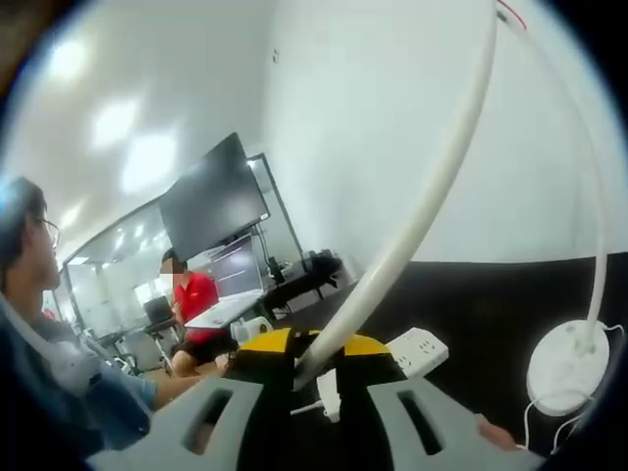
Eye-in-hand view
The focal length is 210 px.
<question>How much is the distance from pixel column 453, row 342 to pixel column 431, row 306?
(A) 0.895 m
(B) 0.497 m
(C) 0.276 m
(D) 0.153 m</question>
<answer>D</answer>
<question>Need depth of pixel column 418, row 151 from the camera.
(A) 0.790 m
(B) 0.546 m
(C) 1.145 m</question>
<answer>B</answer>
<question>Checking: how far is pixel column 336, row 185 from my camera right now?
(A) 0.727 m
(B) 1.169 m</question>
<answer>B</answer>
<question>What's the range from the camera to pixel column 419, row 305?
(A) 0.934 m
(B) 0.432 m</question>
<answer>B</answer>
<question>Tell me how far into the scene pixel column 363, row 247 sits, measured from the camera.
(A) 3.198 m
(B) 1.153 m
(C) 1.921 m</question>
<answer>B</answer>
